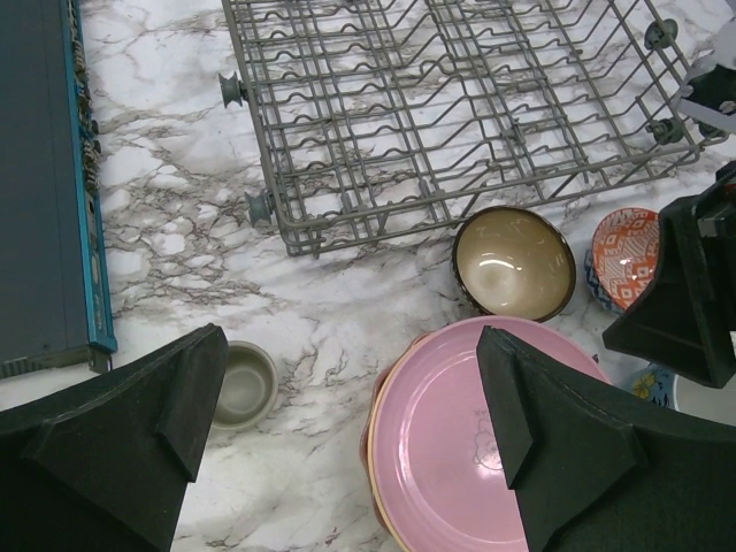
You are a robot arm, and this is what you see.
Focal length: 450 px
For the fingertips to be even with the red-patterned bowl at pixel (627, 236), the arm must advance 24.9 cm.
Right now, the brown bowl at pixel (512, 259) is 32.9 cm from the gripper tips.
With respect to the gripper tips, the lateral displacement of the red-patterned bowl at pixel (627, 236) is 26.9 cm right.
